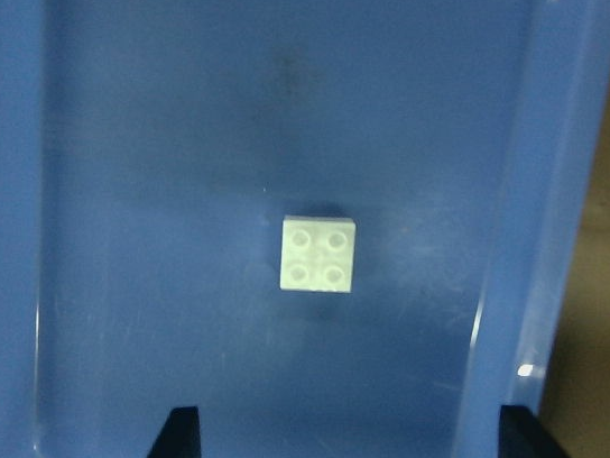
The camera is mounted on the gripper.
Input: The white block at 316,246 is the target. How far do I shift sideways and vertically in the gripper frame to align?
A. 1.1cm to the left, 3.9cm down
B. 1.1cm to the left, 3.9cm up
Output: B.
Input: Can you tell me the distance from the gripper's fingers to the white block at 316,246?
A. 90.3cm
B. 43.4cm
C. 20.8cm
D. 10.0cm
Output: D.
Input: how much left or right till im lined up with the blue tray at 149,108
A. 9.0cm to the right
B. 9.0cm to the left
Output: B.
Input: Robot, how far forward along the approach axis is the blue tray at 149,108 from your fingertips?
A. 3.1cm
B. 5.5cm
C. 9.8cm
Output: C.
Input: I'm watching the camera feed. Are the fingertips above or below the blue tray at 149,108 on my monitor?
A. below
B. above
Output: A.
